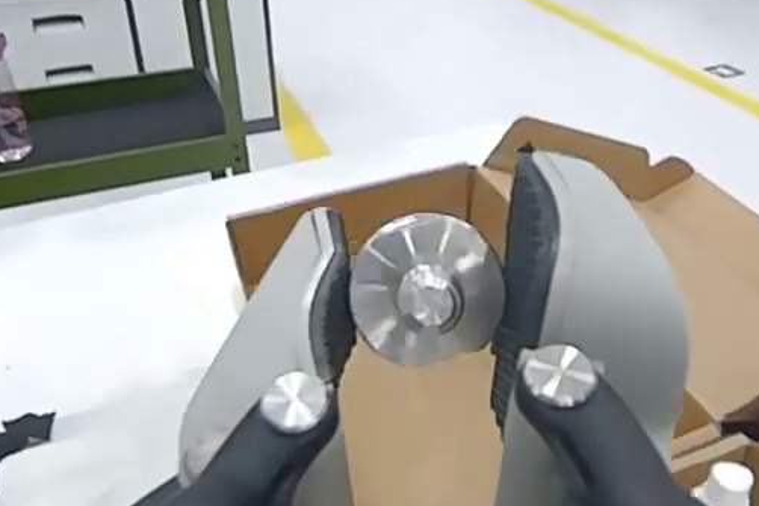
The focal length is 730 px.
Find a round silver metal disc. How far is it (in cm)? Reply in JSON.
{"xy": [440, 307], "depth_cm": 11.4}
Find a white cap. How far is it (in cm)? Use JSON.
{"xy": [729, 484], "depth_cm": 27.1}
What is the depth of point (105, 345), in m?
0.549
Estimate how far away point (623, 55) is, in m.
2.765
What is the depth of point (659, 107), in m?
2.335
